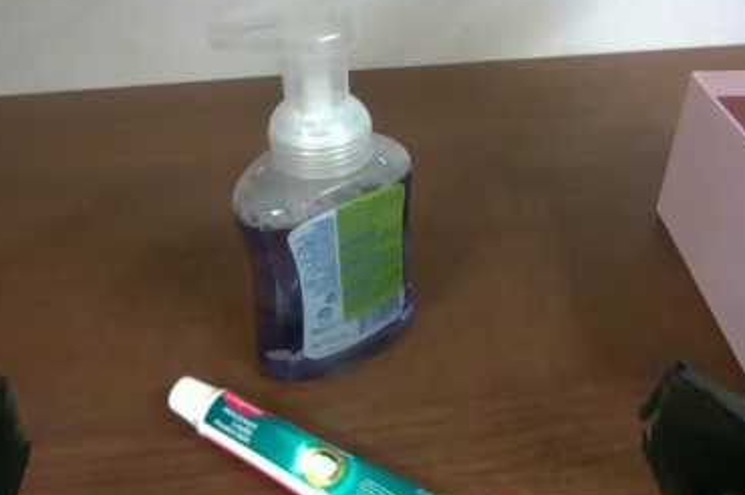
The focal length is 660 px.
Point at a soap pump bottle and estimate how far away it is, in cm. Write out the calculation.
Location: (325, 188)
Endpoints: (234, 195), (409, 192)
Apparent size = sqrt((409 - 234)**2 + (195 - 192)**2) = 175 px
Real size ~ 7.2 cm
Distance = focal length * real size / apparent size = 660 * 7.2 / 175 = 27.2 cm
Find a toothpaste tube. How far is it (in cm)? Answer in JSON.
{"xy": [256, 437], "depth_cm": 26.2}
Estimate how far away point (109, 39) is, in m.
0.589
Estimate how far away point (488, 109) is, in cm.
53.5
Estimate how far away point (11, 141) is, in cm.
52.8
